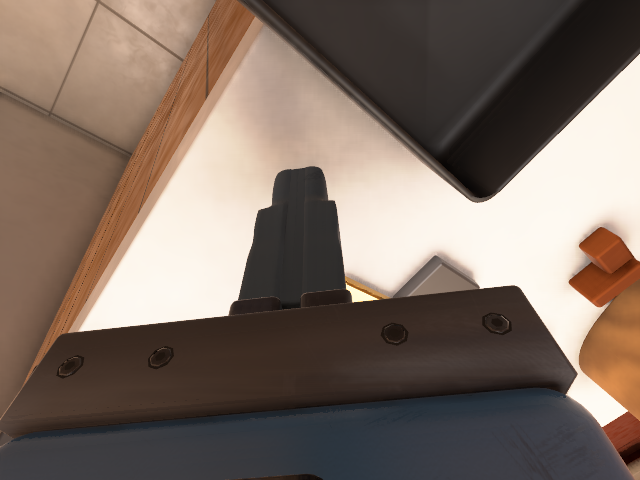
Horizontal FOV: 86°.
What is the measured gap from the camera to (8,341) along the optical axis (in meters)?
0.44

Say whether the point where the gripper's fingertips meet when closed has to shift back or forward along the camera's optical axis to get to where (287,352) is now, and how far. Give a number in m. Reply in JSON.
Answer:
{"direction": "back", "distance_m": 0.091}

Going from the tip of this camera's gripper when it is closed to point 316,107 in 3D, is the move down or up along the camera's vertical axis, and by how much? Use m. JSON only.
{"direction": "up", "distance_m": 0.041}

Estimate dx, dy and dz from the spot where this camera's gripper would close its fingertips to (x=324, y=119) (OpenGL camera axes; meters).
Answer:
(0.009, 0.037, -0.009)

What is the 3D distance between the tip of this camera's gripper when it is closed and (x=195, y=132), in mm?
59

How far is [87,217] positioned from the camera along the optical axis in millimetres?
692

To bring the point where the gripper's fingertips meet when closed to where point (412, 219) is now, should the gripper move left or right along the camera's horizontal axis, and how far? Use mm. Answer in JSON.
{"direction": "right", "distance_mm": 64}

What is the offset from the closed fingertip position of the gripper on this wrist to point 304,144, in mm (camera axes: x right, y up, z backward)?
(0, 27, -14)

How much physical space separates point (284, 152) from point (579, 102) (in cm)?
12.4

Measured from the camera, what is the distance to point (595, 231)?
0.26 metres

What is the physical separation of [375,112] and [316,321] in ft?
0.26

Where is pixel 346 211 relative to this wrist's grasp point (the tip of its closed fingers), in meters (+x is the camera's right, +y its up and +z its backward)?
(0.022, -0.003, -0.042)

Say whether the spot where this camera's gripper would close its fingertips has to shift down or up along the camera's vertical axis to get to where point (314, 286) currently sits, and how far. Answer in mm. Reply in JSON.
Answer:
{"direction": "down", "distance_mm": 31}

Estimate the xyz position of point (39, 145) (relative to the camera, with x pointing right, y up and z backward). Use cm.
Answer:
(-62.4, 21.0, -76.5)

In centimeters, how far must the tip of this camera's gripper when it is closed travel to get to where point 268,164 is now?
2.9

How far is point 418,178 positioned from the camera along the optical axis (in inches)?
7.66

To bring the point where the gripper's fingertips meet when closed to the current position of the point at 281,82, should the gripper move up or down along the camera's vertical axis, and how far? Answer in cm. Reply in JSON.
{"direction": "up", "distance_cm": 4.8}

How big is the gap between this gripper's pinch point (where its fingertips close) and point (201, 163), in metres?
0.05

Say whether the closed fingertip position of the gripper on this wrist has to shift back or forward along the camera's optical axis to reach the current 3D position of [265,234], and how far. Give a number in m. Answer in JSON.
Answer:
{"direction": "back", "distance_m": 0.044}

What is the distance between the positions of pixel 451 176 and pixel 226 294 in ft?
0.46
